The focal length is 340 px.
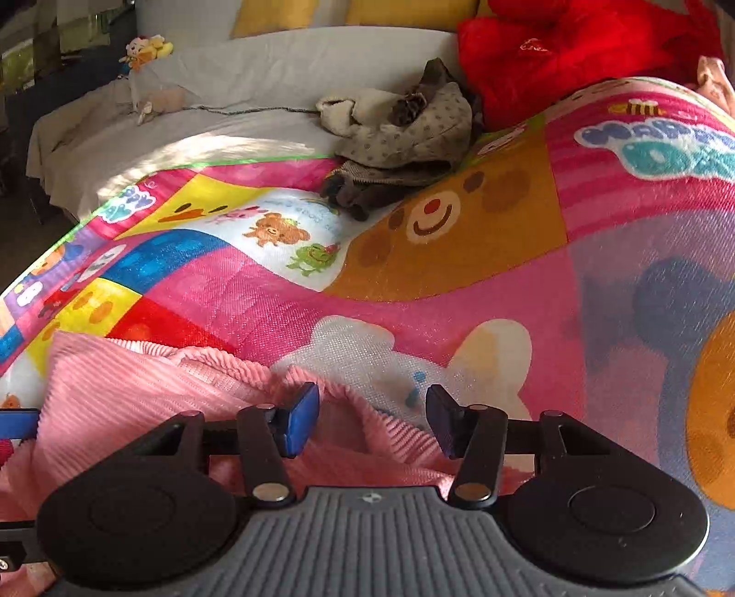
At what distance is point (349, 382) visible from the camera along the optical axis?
173 millimetres

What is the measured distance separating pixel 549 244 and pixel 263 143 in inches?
25.67

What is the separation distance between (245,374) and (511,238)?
0.532 feet

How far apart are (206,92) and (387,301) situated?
1.33 m

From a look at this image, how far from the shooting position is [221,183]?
0.50m

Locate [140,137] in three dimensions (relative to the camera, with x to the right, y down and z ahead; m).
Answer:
(-0.767, -0.577, 0.835)

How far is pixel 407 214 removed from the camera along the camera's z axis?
0.894ft

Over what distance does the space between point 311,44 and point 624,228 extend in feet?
3.38

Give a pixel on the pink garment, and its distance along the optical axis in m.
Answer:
(137, 391), 0.117 m

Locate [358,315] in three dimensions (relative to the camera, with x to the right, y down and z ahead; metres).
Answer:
(-0.009, 0.002, 0.230)

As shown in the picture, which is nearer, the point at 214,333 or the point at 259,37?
the point at 214,333

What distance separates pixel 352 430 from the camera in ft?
0.42

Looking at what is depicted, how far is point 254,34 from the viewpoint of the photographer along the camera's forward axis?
2.983ft

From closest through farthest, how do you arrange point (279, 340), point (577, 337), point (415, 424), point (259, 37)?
point (577, 337) → point (415, 424) → point (279, 340) → point (259, 37)

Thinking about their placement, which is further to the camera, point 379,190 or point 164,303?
point 379,190

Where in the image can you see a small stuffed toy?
(147,47)

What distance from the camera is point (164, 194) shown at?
0.48 metres

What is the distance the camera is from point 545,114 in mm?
345

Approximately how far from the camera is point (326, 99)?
710mm
